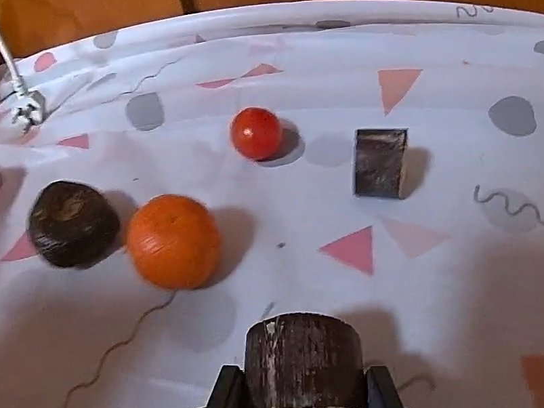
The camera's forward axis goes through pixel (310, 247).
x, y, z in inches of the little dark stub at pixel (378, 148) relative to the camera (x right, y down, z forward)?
(1.3, -2.0, 7.0)

